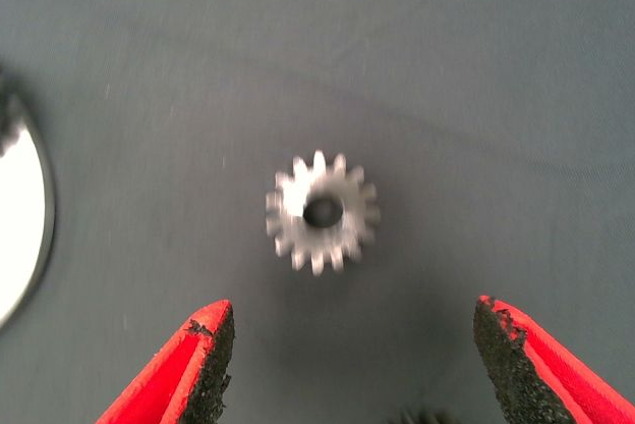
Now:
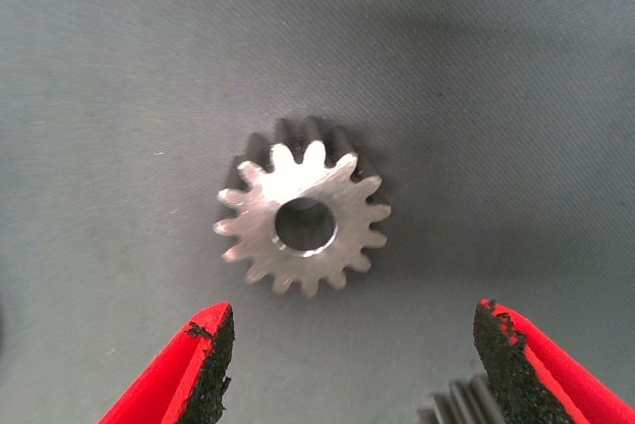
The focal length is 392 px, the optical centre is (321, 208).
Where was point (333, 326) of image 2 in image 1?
[314, 330]
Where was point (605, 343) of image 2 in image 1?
hidden
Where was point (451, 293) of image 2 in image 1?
[407, 315]
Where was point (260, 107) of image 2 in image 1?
[299, 145]
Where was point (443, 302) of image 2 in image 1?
[401, 323]
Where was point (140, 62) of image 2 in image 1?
[233, 102]
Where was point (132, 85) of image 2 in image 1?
[223, 114]
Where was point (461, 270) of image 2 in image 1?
[416, 296]
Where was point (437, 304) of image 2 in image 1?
[396, 324]
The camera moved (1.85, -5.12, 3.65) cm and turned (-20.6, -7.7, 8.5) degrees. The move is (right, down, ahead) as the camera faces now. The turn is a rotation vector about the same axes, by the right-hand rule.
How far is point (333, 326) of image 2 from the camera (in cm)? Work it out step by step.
Match in image 1: (314, 330)
Lens distortion: small
With the camera's turn undone = (314, 330) rotated by (20.6, 7.7, -8.5) degrees = (374, 182)
Disparity in y = 182 - 326 = -144 px
Pixels from centre = 182 - 208 = -26 px
Depth = (focal length · move down - pixels from centre · move ahead) / disparity = (392 · (-5.12) - (-26) · 3.65) / (-144) = (-2007.04 - (-94.9)) / (-144) = -1912.14 / (-144) = 13.3 cm
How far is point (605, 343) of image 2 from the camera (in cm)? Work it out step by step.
Match in image 1: hidden, so can't triangulate
Depth ≈ 15.1 cm
